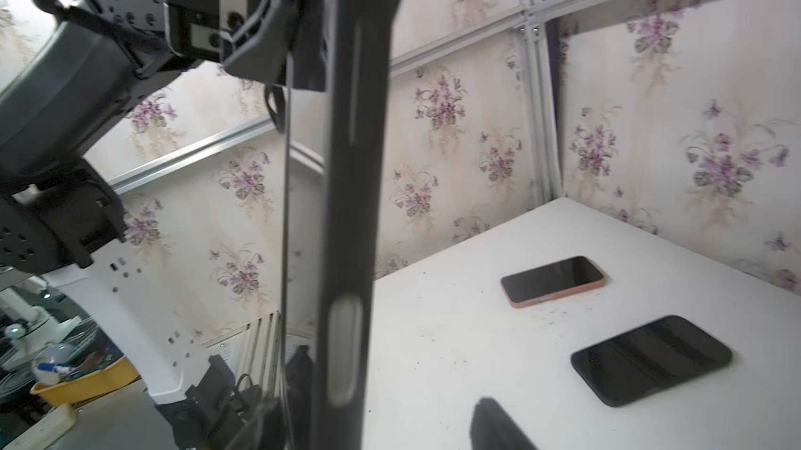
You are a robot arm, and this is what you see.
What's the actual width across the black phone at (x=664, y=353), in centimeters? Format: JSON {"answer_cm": 7.6}
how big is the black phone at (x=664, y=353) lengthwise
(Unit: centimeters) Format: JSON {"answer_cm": 15.3}
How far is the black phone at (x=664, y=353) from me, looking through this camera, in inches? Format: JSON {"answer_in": 14.9}
